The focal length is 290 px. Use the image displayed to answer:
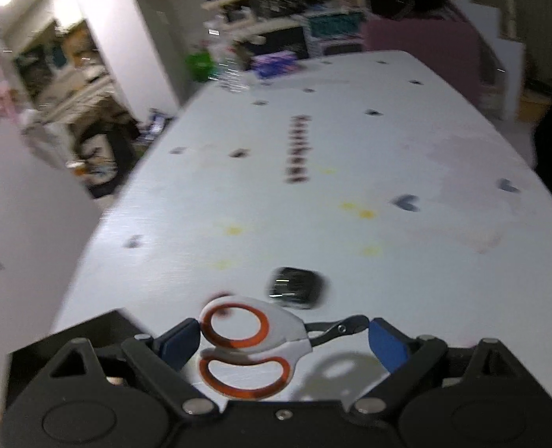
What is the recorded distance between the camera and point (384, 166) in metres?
0.36

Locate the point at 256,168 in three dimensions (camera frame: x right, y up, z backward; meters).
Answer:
(-0.029, 0.084, -0.435)

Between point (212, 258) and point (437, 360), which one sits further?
point (212, 258)

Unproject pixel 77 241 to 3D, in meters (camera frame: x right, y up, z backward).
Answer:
(-0.896, -0.057, -1.108)

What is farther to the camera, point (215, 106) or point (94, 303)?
point (215, 106)

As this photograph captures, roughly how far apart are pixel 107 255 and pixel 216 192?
19.1cm

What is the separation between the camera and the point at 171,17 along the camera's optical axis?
175.3 centimetres

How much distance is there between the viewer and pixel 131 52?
5.312 ft

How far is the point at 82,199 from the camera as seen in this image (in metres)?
1.16

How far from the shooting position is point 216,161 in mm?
487

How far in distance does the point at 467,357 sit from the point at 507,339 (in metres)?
0.17

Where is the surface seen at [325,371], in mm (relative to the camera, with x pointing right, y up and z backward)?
(37, -113, -203)

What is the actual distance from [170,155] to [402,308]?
1.708ft

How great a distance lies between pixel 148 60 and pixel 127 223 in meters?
1.81

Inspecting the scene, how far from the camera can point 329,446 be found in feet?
0.14

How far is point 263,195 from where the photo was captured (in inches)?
15.00

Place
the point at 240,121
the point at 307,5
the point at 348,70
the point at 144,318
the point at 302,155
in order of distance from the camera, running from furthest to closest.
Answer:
1. the point at 307,5
2. the point at 348,70
3. the point at 240,121
4. the point at 302,155
5. the point at 144,318

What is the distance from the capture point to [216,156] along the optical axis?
19.65 inches

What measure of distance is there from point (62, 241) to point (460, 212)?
1.35 m

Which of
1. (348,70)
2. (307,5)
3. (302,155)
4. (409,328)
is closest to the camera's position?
(409,328)

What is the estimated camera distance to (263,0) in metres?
1.52

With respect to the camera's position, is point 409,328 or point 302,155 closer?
point 409,328

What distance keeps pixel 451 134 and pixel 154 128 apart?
6.400 ft
